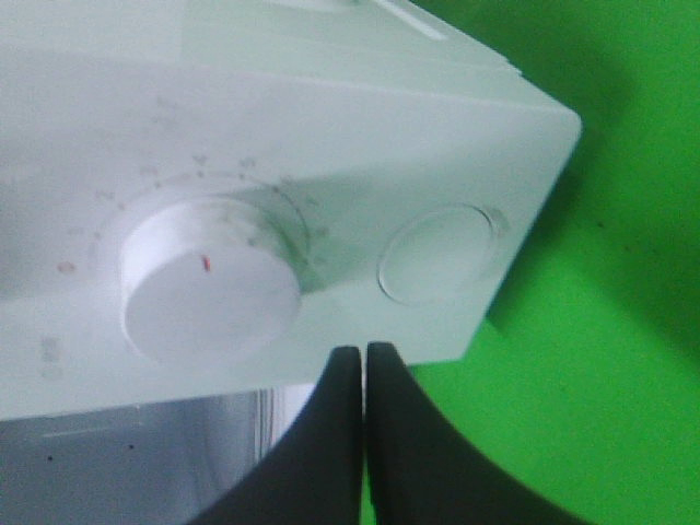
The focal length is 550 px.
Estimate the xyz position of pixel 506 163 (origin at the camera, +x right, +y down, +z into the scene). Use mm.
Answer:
(39, -20, 135)

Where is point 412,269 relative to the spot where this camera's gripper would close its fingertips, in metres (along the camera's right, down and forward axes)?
(0.016, -0.024, 0.023)

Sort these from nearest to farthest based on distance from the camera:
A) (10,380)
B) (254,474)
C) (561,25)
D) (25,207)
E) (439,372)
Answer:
1. (254,474)
2. (25,207)
3. (10,380)
4. (561,25)
5. (439,372)

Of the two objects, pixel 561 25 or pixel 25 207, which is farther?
pixel 561 25

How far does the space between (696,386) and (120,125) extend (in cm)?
13.9

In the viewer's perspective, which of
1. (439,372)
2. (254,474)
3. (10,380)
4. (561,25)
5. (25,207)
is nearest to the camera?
(254,474)

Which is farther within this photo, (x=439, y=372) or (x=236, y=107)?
(x=439, y=372)

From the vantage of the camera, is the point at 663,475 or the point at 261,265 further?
the point at 663,475

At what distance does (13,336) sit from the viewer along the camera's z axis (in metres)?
0.120

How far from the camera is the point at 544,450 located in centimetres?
17.2

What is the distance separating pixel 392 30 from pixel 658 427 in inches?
5.23

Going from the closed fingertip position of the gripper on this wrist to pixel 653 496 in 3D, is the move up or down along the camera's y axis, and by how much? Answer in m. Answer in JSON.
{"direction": "down", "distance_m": 0.033}

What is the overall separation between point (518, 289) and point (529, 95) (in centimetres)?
6.8

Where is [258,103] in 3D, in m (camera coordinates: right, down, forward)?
(-0.018, -0.027, 0.106)

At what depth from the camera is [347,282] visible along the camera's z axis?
5.51 inches

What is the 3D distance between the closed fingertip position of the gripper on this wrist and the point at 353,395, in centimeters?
2.5

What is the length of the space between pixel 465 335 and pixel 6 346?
0.395 feet

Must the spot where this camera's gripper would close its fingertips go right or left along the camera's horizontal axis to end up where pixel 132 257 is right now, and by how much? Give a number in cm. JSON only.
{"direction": "left", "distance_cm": 4.3}

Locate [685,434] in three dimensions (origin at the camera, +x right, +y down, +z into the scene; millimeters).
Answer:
(81, 46, 133)

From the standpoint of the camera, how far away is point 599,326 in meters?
0.155

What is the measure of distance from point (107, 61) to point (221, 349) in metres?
0.062

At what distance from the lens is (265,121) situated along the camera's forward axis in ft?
0.356

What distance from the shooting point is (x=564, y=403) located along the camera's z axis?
0.542 ft

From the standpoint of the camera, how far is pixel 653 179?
0.142 meters

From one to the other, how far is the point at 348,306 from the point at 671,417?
0.276 feet

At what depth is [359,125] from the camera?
11.6 centimetres

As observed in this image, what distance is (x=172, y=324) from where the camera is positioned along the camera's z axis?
11.2 cm
